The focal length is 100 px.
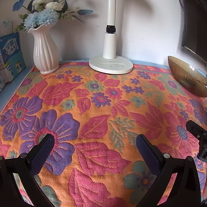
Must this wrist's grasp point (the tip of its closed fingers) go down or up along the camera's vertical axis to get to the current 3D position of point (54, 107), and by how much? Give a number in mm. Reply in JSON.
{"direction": "up", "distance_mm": 32}

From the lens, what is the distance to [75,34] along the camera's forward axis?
1.063 ft

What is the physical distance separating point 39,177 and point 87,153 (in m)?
0.078

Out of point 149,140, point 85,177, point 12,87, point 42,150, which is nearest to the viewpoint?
point 42,150

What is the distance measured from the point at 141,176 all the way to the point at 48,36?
394mm

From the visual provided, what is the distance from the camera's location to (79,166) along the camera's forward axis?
10.5 cm

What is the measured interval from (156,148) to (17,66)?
539 millimetres

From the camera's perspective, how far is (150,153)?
0.074 metres

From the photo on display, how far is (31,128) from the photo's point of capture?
0.425 ft

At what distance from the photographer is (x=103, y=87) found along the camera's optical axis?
0.231 m

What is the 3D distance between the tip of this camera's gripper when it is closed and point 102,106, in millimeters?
67

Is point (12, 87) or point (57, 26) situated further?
point (57, 26)

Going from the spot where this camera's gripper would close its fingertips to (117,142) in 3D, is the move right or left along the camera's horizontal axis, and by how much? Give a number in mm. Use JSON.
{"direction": "right", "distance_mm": 34}

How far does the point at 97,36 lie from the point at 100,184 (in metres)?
0.461

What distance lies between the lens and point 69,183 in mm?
84

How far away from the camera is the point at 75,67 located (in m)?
0.300

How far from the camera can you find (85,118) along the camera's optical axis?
0.162 m

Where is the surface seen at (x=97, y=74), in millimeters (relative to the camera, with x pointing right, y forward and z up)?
(-15, 276, 83)

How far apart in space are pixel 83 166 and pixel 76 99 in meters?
0.129

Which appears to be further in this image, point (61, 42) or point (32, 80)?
point (61, 42)

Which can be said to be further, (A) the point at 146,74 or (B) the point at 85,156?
(A) the point at 146,74

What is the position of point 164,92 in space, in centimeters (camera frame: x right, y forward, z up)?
(17.6, 24.3, 3.4)

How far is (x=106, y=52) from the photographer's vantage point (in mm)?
326

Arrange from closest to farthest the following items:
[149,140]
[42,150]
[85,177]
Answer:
[42,150]
[85,177]
[149,140]

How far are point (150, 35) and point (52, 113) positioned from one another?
51.4cm

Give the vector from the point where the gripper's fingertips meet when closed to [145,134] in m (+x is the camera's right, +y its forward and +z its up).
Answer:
(0.082, 0.017, -0.012)

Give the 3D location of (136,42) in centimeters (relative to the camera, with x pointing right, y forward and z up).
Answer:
(15.9, 37.7, 28.6)
